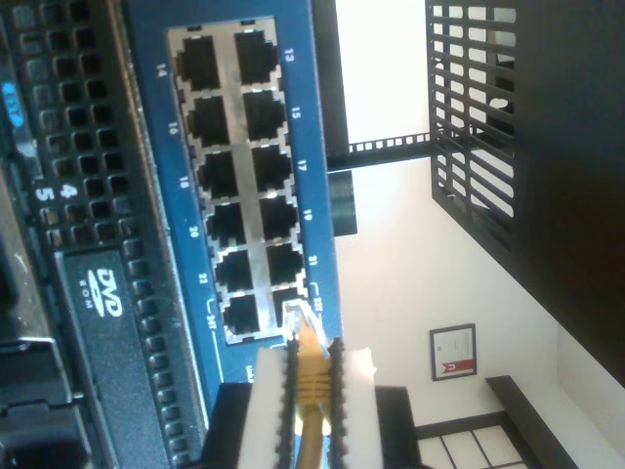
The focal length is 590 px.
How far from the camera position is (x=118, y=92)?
0.135 meters

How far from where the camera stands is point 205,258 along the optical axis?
0.162m

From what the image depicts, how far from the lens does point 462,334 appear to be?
3.652 metres

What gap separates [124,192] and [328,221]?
54 millimetres

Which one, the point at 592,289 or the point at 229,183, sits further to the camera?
the point at 592,289

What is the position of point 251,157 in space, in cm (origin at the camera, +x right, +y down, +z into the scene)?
(-1.8, -1.9, 15.4)

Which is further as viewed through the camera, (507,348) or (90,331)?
(507,348)

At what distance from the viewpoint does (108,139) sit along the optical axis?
138mm

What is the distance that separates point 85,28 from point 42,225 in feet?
0.153

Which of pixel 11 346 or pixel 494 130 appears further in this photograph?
pixel 494 130

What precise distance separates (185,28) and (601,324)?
28.2 cm

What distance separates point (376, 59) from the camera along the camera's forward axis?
263.4cm

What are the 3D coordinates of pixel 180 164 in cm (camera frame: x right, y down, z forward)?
(-3.6, -1.7, 15.2)

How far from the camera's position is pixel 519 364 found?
3.659 meters

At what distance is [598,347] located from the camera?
335 millimetres

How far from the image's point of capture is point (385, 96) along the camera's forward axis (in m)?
2.696

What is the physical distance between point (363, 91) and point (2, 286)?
2.627 meters

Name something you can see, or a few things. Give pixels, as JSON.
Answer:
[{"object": "blue switch", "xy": [323, 177]}, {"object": "yellow cable", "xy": [311, 382]}]
